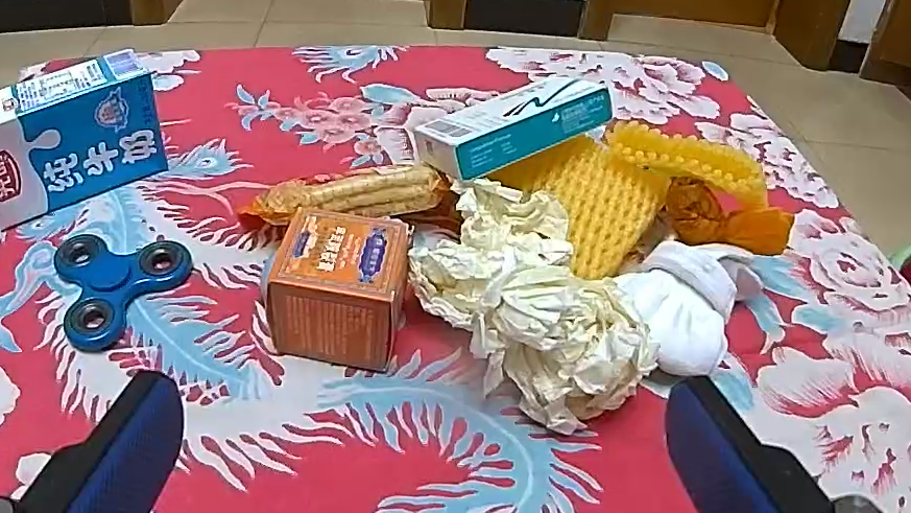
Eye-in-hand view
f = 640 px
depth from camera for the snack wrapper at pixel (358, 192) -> 29.7 cm
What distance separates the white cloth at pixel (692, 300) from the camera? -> 25.9 cm
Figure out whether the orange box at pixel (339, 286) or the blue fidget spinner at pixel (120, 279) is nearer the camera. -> The orange box
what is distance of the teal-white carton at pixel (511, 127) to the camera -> 29.4 cm
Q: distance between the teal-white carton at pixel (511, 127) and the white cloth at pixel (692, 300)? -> 11.3 cm
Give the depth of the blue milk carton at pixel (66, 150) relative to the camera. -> 30.2 cm
